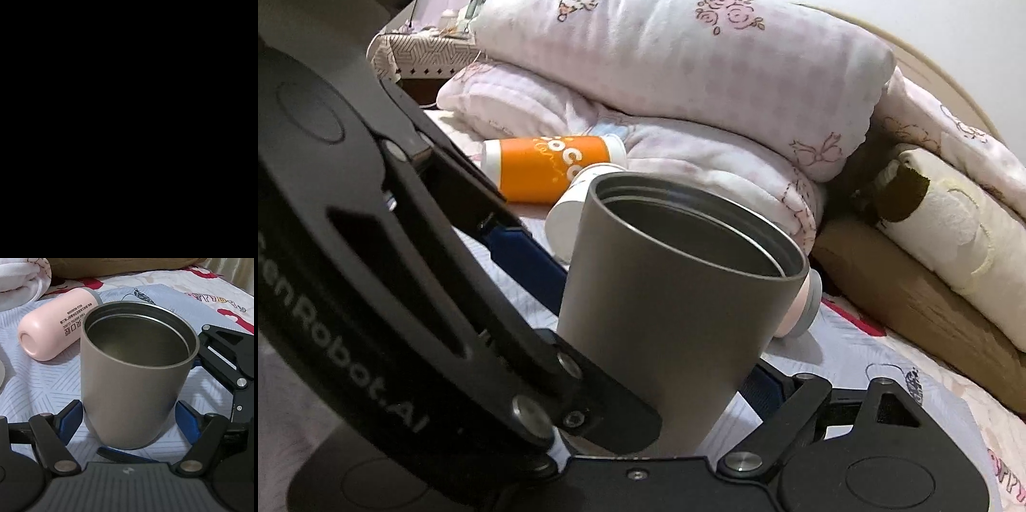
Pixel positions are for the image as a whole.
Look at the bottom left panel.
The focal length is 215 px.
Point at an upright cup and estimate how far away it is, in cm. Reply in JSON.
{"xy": [133, 377], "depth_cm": 10.8}
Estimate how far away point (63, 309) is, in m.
0.236
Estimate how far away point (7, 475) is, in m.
0.050
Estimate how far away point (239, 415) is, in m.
0.123
